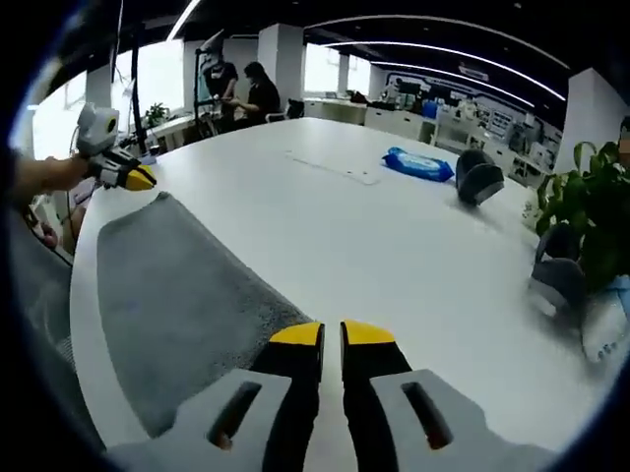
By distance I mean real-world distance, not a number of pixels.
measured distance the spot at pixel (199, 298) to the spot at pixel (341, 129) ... 34.0 inches
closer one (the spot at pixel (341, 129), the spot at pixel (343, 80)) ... the spot at pixel (341, 129)
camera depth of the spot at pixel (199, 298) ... 6.6 inches
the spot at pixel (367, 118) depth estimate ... 98.2 inches
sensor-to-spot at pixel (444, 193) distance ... 15.4 inches
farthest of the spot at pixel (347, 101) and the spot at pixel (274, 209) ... the spot at pixel (347, 101)
